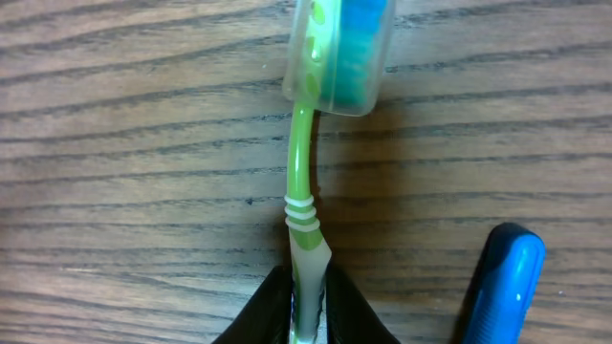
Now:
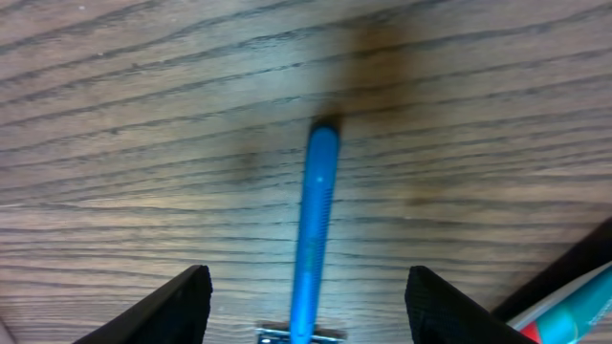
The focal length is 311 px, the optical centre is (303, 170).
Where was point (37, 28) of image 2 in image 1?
[204, 80]
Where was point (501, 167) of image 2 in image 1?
out of view
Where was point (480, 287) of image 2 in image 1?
out of view
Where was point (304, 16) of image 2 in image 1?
[516, 110]
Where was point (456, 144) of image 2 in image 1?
out of view
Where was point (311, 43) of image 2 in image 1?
[516, 138]
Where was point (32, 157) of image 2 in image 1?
[135, 216]
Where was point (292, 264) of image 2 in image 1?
out of view
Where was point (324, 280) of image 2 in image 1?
out of view
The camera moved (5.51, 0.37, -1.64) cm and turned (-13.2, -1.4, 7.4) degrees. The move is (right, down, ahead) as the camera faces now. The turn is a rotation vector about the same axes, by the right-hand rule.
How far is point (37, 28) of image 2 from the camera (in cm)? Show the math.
Same point in image 1: (204, 80)
Lens distortion: small
With the camera's turn undone = (204, 80) rotated by (13.2, 1.4, -7.4) degrees = (187, 12)
Disparity in x = 187 - 37 = 150 px
Pixels from centre = 187 - 303 = -116 px
Depth = (focal length * move right - pixels from centre * move ahead) / disparity = (311 * 5.51 - (-116) * (-1.64)) / 150 = (1713.61 - 190.24) / 150 = 1523.37 / 150 = 10.2 cm
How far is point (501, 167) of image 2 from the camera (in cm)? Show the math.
Same point in image 1: out of view, so can't triangulate
Estimated depth: about 10.4 cm
